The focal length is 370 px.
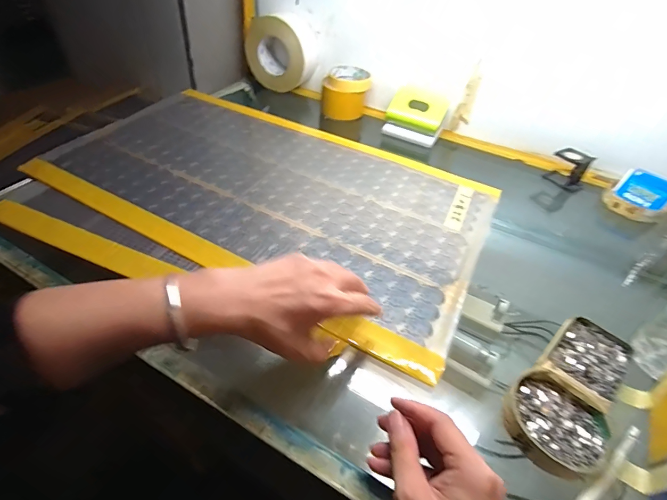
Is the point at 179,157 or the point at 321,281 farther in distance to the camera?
the point at 179,157

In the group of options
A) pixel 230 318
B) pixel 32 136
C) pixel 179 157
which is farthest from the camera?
pixel 32 136

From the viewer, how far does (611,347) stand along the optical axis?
1.302 feet

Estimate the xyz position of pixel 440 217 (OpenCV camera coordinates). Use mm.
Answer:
(150, -46, 531)

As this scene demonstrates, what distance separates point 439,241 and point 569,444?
0.833 ft

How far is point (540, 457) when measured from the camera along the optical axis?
1.008 feet

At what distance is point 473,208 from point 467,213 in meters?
0.018

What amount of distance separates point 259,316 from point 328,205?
0.282 m

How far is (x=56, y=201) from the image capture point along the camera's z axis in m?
0.479

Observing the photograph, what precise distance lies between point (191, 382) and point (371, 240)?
0.887 feet

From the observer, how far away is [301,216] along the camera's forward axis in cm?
50.4

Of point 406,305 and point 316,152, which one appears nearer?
point 406,305

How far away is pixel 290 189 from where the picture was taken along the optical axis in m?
0.547

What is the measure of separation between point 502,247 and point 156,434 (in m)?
0.739

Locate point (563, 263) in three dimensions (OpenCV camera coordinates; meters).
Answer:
(0.467, 0.026, 0.779)

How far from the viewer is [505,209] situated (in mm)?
800

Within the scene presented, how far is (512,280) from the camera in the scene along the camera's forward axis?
2.726ft

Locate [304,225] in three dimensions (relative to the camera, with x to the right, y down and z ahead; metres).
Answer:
(-0.040, -0.033, 0.489)

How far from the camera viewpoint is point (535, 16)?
2.175 ft

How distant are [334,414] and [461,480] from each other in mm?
205

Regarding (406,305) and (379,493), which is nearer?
(379,493)

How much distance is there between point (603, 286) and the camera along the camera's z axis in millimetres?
746

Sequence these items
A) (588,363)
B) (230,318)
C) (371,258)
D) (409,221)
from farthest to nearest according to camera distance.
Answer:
(409,221) → (371,258) → (588,363) → (230,318)
